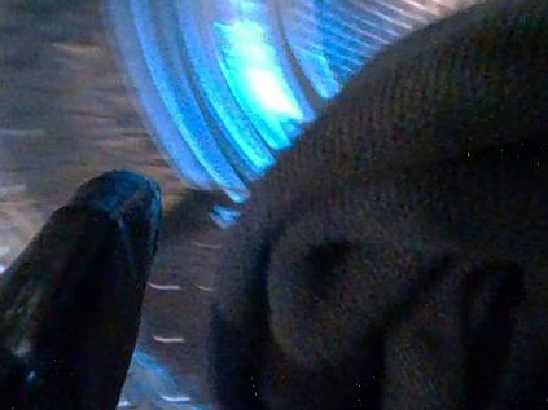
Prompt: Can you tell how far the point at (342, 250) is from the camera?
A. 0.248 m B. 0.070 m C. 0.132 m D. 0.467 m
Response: B

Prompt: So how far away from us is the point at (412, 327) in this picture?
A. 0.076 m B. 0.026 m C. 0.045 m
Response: A

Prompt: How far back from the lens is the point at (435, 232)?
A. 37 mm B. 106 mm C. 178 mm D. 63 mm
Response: D

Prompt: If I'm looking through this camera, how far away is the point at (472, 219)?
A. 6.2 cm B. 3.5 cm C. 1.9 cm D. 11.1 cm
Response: A

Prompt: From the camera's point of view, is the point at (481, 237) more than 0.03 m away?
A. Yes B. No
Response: A

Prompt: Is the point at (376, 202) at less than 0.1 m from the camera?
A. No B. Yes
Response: B

